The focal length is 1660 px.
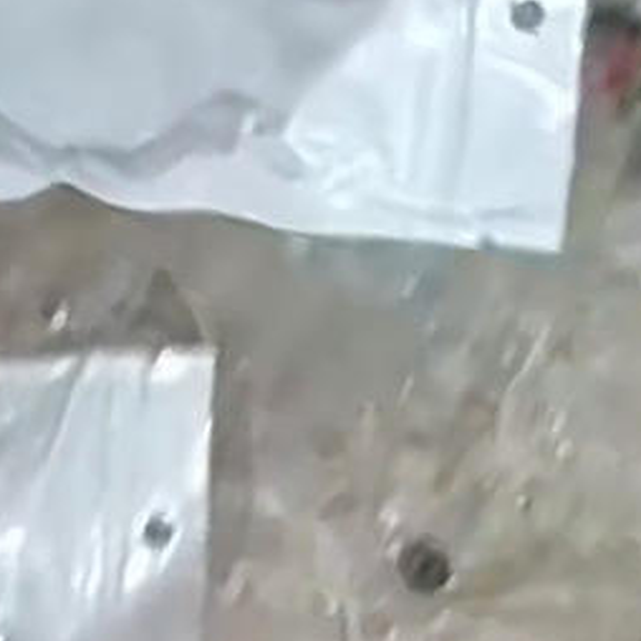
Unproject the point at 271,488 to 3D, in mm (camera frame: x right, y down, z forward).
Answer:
(-10, 33, 331)

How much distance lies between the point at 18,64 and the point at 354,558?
0.114 meters

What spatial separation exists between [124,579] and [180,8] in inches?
4.21

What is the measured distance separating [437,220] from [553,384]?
0.061 metres

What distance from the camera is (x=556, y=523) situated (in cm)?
33.2

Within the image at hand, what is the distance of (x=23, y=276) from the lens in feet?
1.135

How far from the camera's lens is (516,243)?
0.291 metres

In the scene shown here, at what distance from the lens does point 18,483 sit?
319 millimetres

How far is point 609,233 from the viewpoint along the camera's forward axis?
0.372 metres

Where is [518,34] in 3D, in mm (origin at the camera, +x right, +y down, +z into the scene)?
(34, -50, 291)

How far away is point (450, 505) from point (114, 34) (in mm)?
113

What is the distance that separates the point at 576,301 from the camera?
0.351m

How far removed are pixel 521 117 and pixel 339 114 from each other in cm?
3.2

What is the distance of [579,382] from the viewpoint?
341 mm

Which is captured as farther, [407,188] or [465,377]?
[465,377]

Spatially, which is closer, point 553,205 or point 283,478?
point 553,205

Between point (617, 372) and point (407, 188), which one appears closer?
point (407, 188)

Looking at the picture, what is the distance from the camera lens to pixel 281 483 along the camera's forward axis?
331 mm

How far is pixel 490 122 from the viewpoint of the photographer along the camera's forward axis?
11.51 inches

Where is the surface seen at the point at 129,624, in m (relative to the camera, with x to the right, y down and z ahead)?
(-0.036, 0.057, 0.312)
